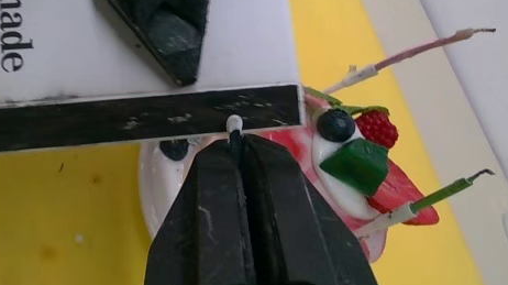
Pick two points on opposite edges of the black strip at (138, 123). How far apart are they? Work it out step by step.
Actual size: about 1.0 cm
Edges: (136, 98), (140, 139)
Apparent size = sqrt((140 - 136)^2 + (139 - 98)^2) = 41 px
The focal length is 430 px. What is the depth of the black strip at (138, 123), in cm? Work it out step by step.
Depth = focal length * actual size / apparent size = 430 * 1.0 / 41 = 10.5 cm
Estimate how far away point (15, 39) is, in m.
0.107
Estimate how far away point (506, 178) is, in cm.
61.9
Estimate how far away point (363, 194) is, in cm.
16.2
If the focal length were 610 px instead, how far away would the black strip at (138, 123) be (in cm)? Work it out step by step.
Depth = focal length * actual size / apparent size = 610 * 1.0 / 41 = 14.9 cm
